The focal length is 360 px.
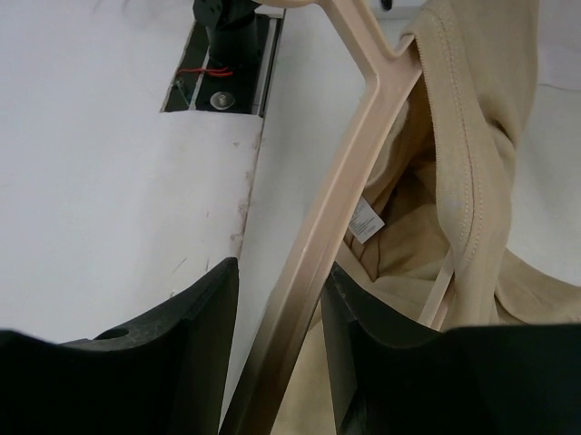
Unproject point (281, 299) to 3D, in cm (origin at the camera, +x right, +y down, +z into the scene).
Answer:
(-0.4, 2.7, 12.1)

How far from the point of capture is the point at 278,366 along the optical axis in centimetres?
11.7

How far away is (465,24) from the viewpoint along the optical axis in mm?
169

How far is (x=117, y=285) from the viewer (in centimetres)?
32.9

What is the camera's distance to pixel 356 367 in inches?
2.64

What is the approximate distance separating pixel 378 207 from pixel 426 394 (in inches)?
11.31

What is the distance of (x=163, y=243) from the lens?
35.0 centimetres

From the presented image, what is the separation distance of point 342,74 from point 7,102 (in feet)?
1.396

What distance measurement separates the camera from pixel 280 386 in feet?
0.387

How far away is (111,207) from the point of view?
0.370 metres

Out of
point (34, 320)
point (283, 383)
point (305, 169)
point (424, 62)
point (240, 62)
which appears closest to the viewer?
point (283, 383)

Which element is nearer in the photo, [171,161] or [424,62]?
[424,62]

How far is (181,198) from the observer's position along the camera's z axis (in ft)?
1.233

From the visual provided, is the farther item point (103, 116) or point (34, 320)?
point (103, 116)

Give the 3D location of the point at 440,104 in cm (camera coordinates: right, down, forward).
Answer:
(6.9, -5.4, 16.5)

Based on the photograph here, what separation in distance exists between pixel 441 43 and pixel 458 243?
0.310ft

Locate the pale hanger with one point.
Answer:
(363,155)

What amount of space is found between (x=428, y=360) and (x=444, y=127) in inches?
6.02
